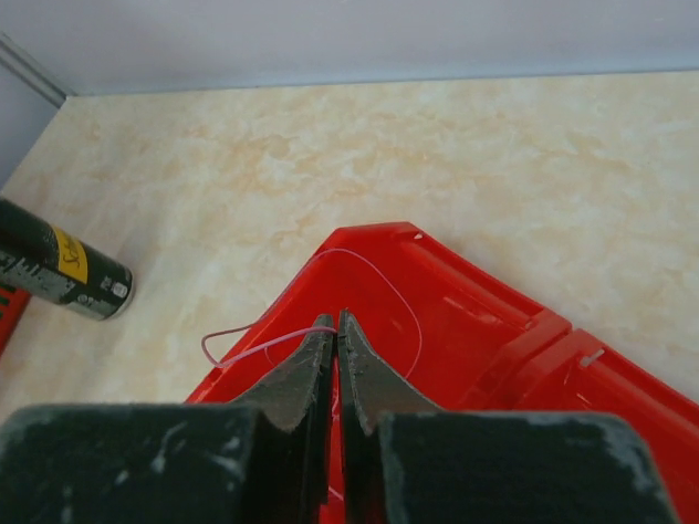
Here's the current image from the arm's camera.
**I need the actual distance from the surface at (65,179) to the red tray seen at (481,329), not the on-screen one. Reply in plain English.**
Around 22 inches.

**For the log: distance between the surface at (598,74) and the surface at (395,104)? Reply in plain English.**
Close to 6 inches.

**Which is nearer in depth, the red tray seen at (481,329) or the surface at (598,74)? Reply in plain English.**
Should be the red tray seen at (481,329).

